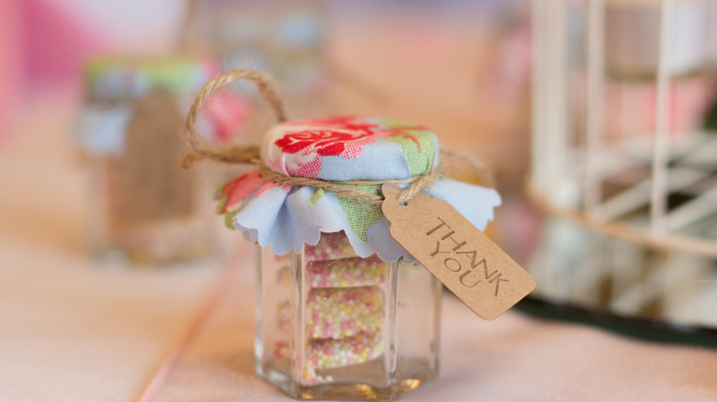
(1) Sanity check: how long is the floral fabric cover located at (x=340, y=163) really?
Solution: 70 millimeters
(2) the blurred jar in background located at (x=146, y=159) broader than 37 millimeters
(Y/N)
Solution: Y
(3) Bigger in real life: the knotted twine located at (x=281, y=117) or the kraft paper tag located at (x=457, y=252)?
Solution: the knotted twine
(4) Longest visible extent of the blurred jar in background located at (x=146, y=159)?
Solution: 74 millimeters
